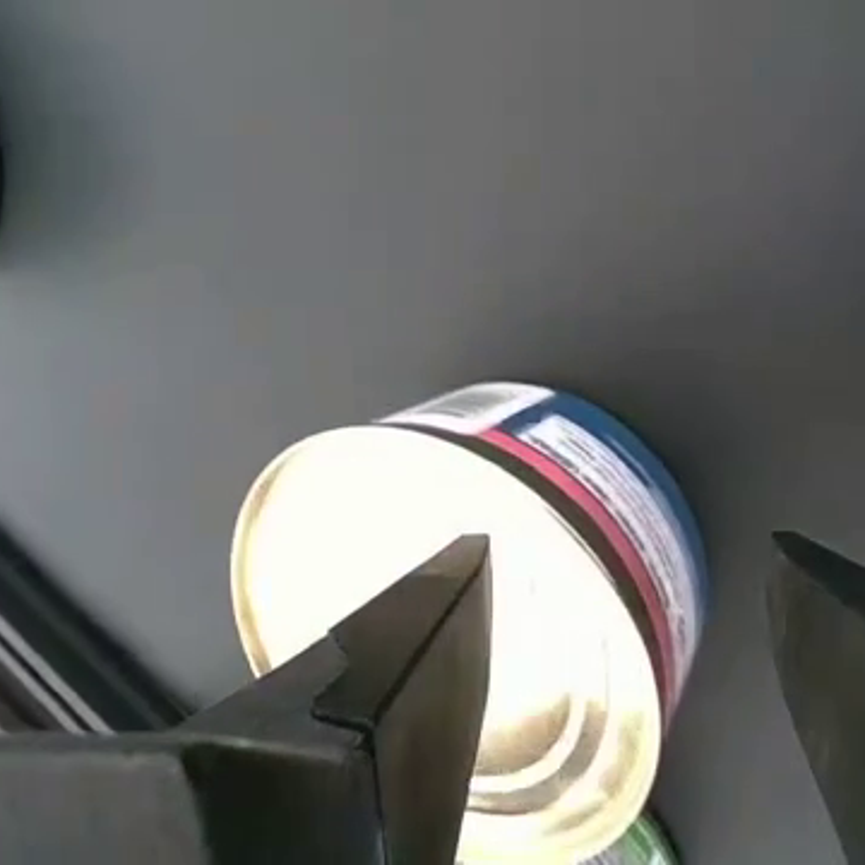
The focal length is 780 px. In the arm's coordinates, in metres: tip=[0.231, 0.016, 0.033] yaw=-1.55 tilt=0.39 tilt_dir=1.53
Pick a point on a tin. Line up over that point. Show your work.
Tin: pixel (505, 460)
Where the gripper would land: (641, 543)
Gap right in the image ~ -0.020 m
Gap up in the image ~ 0.013 m
Image right, in the arm's axes = (cos(yaw), sin(yaw)) = (cos(-1.55), sin(-1.55)) = (0.021, -1.000)
Image up, in the arm's axes = (-sin(yaw), cos(yaw)) = (1.000, 0.021)
Move = gap right * image right + gap up * image up = -0.020 * (0.021, -1.000) + 0.013 * (1.000, 0.021) = (0.013, 0.020) m
Target = tip + move = (0.231, 0.016) + (0.013, 0.020) = (0.244, 0.036) m
Distance to move = sqrt(0.013**2 + 0.020**2) = 0.024 m
Lined up already (within 0.02 m)? 0.024 >= 0.02, so no
